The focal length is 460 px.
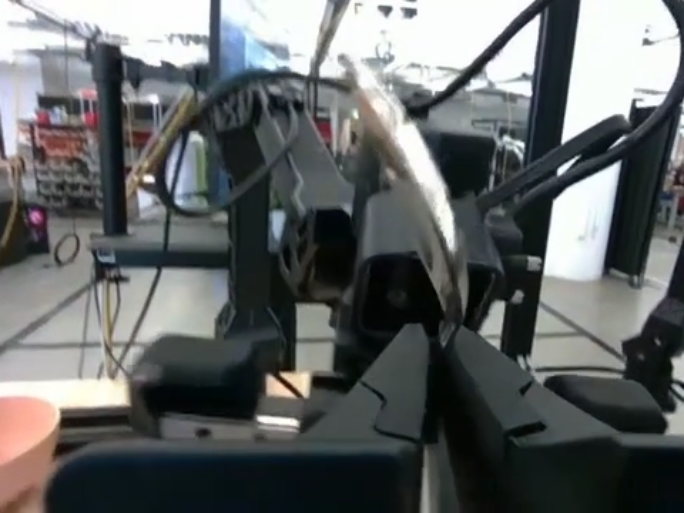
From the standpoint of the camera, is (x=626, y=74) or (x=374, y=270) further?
(x=626, y=74)

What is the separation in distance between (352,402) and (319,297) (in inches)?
8.82

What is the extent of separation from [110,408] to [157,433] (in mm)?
542

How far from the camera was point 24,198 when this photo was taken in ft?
15.172

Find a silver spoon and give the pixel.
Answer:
[405, 158]

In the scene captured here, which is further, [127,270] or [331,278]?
[127,270]

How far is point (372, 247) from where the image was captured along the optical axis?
0.532ft

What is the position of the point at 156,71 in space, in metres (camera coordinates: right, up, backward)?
(-0.403, 0.404, -1.051)

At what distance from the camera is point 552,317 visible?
3.400 meters

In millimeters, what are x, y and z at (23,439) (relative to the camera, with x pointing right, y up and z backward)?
(-348, -202, -537)

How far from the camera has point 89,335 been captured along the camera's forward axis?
3025 mm

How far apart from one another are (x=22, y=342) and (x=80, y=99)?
2.848 metres

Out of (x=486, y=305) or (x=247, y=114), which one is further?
(x=247, y=114)

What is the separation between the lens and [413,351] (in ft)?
0.284

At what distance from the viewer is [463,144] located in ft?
0.680

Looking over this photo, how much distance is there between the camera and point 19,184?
4.672 m

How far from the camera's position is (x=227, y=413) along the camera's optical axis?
0.550ft

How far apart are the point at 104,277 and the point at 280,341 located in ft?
2.291
